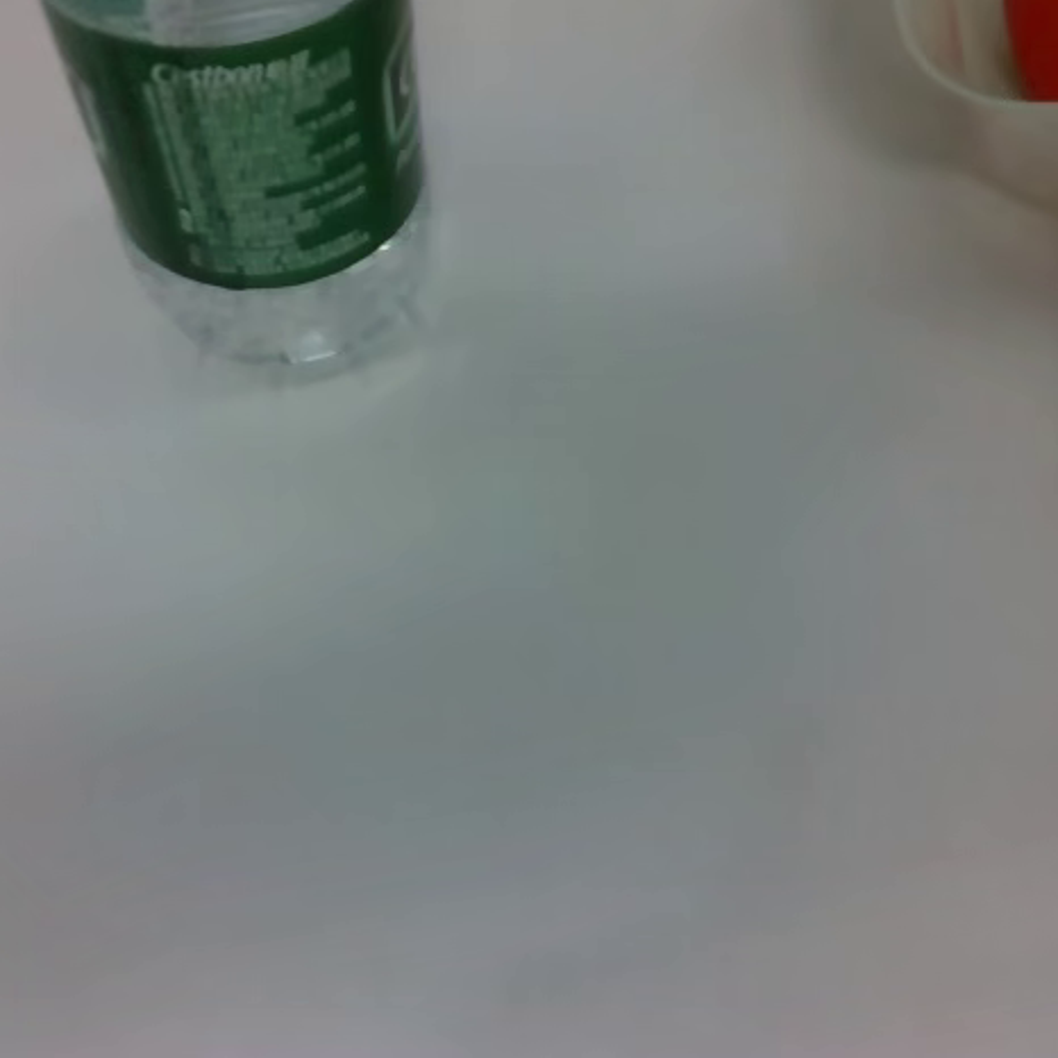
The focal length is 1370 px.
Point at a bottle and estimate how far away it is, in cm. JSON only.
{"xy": [246, 173], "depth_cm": 22.1}
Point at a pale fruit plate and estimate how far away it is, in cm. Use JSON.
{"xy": [1036, 135], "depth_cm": 24.3}
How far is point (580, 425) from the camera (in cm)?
26.2
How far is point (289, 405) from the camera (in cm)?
26.5
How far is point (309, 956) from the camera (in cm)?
21.1
